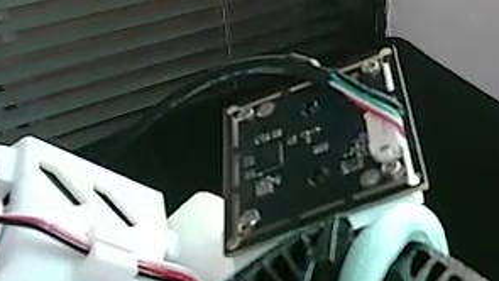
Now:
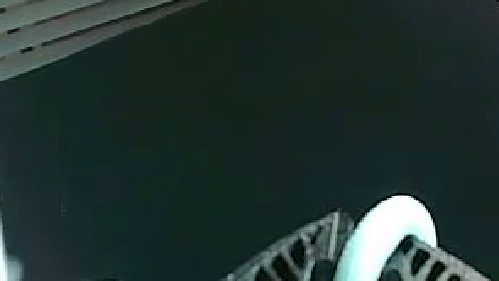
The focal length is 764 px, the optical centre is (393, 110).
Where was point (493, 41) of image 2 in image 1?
[483, 134]
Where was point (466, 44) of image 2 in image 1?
[457, 137]
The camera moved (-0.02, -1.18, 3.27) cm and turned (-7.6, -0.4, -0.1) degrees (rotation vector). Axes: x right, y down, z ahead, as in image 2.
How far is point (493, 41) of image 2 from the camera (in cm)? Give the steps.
Match in image 1: (483, 134)
Lens distortion: small
Corrected for the turn = (483, 134) rotated by (7.6, 0.4, 0.1) degrees = (489, 33)
Parallax in y = 33 - 41 = -8 px, too small to triangulate
Depth by eye ~ 73.3 cm
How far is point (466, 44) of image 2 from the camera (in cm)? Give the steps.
Match in image 1: (457, 137)
Lens distortion: small
Corrected for the turn = (457, 137) rotated by (7.6, 0.4, 0.1) degrees = (463, 36)
Parallax in y = 36 - 44 = -8 px, too small to triangulate
Depth by eye ~ 72.8 cm
